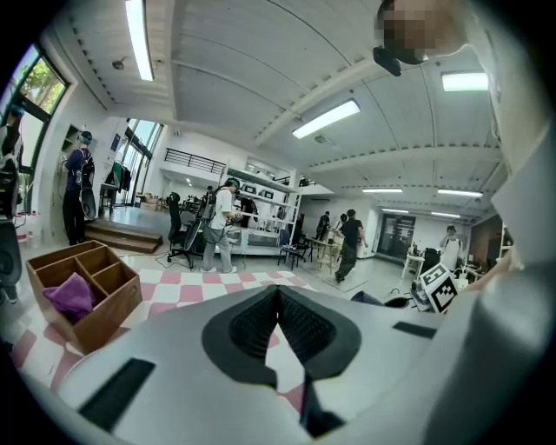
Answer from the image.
(1) What's the depth of the spot at x=367, y=215 in this frame?
A: 16.1 feet
B: 7.7 feet
C: 3.7 feet
D: 33.5 feet
Solution: A: 16.1 feet
(2) Which of the spot at x=274, y=202 and the spot at x=234, y=111 is at the greater distance from the camera?
A: the spot at x=234, y=111
B: the spot at x=274, y=202
Solution: B: the spot at x=274, y=202
(3) camera to the spot at x=196, y=261 distance pls
A: 3.6 feet
B: 7.0 feet
Solution: B: 7.0 feet
(4) Give the depth of the spot at x=295, y=209 relative to the camera.
A: 12.4 feet
B: 8.8 feet
C: 17.4 feet
D: 6.3 feet
Solution: A: 12.4 feet
(5) Measure the spot at x=234, y=111 to the spot at x=367, y=215, straight line.
A: 36.7 feet
B: 19.0 feet
Solution: B: 19.0 feet
(6) So how far is the spot at x=295, y=209 from the spot at x=354, y=141?
A: 22.3 feet
B: 13.0 feet
C: 7.6 feet
Solution: C: 7.6 feet
